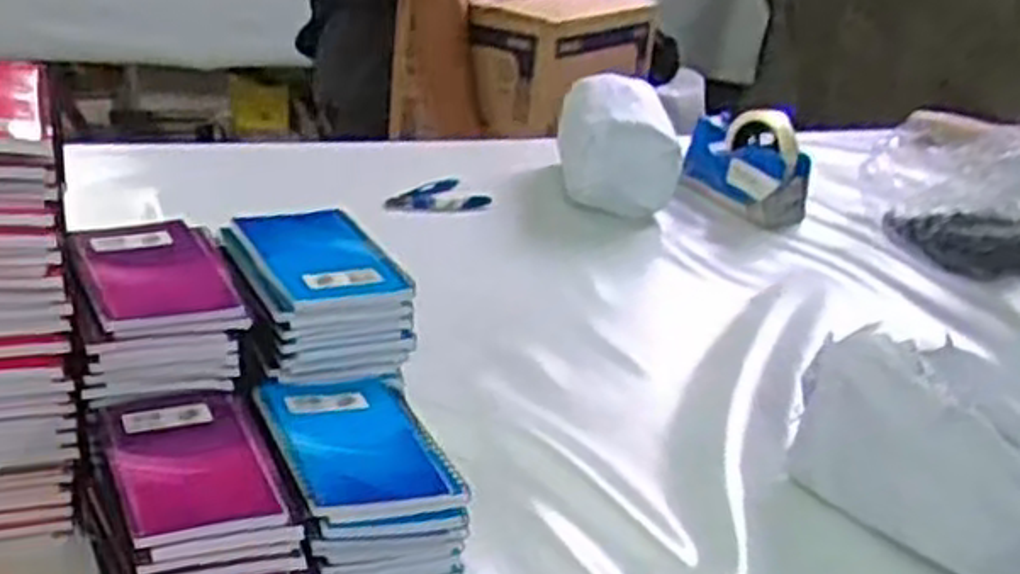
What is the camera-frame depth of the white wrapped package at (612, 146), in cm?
138.4
